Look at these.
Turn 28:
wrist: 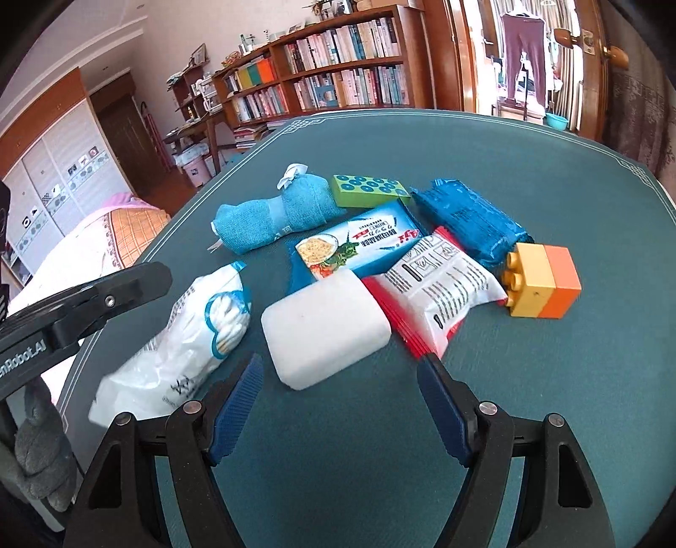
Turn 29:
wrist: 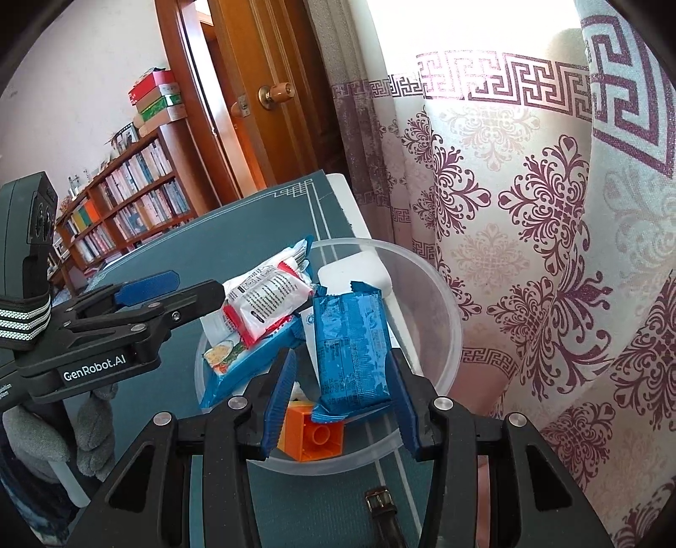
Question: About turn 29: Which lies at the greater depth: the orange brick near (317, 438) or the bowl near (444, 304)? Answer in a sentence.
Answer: The bowl is deeper.

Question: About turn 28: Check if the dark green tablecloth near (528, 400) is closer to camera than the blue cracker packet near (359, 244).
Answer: yes

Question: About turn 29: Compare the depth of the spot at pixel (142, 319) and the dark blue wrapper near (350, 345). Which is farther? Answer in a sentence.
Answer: I'd go with the dark blue wrapper near (350, 345).

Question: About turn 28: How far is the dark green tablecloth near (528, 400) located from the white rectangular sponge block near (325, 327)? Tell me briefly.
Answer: Around 0.115m, point to point.

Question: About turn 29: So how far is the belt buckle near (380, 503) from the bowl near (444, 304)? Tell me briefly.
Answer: Somewhere around 0.152m.

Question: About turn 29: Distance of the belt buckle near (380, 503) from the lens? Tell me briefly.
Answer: Roughly 0.119m from the viewpoint.

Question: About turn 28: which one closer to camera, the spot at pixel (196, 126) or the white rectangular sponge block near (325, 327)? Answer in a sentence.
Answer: The white rectangular sponge block near (325, 327) is nearer.

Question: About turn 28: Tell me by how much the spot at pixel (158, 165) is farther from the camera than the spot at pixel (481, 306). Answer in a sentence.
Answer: My estimate is 3.237m.

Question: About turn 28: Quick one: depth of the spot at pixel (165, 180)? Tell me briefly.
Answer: 3.080m, roughly.

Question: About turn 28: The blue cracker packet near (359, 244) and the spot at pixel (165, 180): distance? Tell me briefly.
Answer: Around 4.245m, point to point.

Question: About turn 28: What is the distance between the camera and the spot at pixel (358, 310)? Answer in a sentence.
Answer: I'd say 0.127m.

